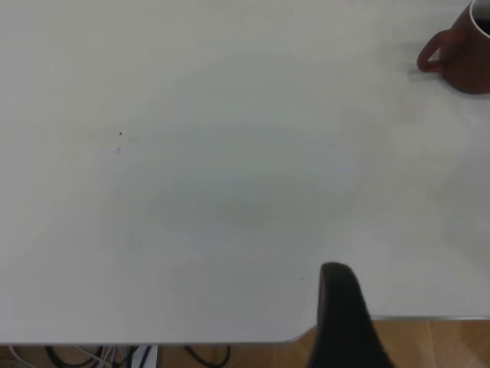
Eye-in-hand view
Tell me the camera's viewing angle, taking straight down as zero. 26 degrees
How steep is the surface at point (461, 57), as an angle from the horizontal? 86 degrees
